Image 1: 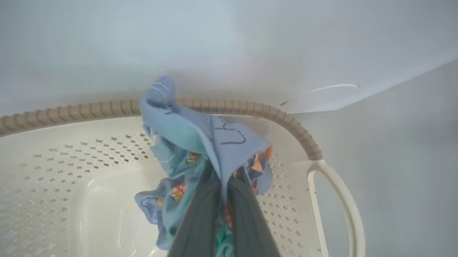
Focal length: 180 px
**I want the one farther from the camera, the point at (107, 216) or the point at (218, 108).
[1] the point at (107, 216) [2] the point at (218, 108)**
[1] the point at (107, 216)

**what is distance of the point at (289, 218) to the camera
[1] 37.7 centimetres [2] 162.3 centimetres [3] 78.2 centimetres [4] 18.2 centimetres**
[4] 18.2 centimetres

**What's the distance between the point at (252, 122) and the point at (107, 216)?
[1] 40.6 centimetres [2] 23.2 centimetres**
[2] 23.2 centimetres

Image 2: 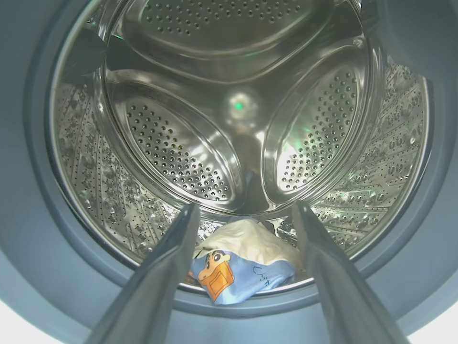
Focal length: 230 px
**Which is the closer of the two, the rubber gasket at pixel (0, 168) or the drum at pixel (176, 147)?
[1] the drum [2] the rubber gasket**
[2] the rubber gasket

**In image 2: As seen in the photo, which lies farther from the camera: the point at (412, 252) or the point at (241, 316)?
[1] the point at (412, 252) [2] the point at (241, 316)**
[2] the point at (241, 316)

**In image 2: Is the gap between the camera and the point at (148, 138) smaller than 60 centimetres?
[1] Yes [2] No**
[1] Yes

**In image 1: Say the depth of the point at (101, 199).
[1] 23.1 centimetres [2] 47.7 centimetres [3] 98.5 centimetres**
[1] 23.1 centimetres

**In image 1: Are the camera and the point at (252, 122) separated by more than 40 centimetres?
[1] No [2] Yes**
[1] No

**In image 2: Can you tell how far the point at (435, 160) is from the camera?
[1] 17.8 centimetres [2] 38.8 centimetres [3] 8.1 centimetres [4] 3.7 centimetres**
[1] 17.8 centimetres

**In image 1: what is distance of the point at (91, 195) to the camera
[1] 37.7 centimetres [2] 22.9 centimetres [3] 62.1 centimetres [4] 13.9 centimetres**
[2] 22.9 centimetres

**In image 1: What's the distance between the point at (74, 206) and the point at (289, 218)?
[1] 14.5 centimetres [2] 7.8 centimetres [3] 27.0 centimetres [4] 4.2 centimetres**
[3] 27.0 centimetres

